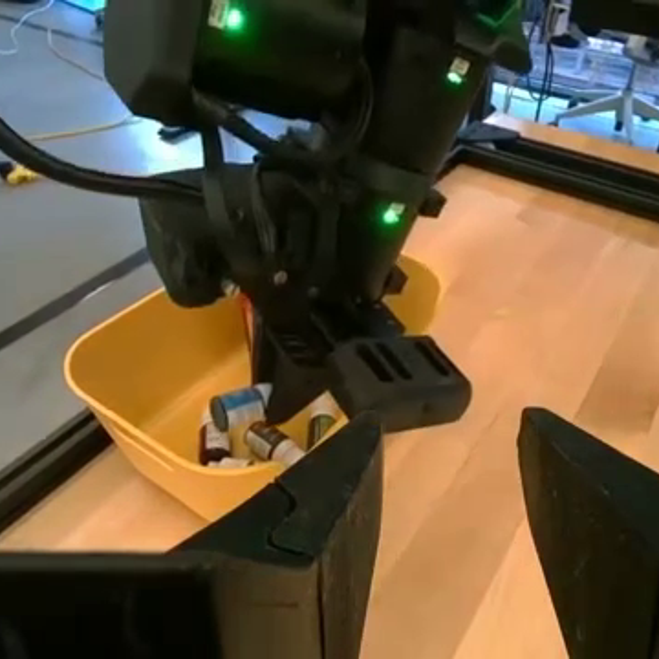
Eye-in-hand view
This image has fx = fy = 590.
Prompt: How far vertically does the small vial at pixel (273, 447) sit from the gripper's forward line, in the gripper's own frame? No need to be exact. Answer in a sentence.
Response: Shift 11 centimeters down to line up.

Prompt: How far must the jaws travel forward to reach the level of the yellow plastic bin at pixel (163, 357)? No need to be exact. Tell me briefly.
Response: 25 centimeters.

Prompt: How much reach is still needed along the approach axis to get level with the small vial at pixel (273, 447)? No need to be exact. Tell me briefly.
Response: Something like 18 centimeters.

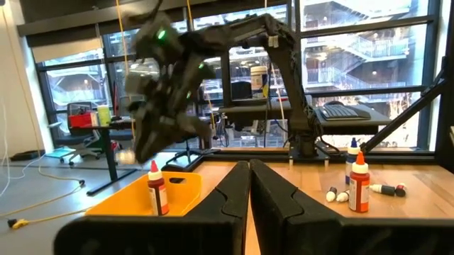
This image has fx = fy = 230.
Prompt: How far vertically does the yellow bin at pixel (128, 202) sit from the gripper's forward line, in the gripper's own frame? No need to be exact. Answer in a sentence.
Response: Shift 24 centimeters down to line up.

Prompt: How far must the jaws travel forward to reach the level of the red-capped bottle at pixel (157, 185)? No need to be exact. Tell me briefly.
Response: 31 centimeters.

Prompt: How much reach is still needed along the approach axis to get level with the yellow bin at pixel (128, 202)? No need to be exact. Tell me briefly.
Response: Something like 28 centimeters.

